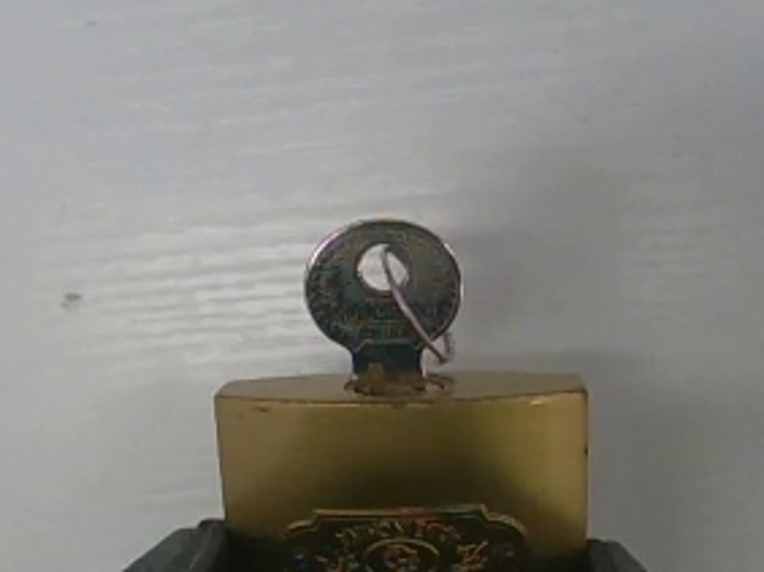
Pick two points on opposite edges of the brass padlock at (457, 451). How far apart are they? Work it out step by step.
Physical size ≈ 4.7 cm
Edges: (220, 451), (586, 451)
Size in pixels = 586 − 220 = 366 px
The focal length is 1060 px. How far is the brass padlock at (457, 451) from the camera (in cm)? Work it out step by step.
Distance = focal length × physical size ÷ size in pixels = 1060 × 4.7 ÷ 366 = 13.6 cm
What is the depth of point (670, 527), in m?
0.182
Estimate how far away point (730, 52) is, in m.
0.170
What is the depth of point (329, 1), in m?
0.175
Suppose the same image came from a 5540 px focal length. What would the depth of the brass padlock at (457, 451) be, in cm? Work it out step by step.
Distance = focal length × physical size ÷ size in pixels = 5540 × 4.7 ÷ 366 = 71.1 cm
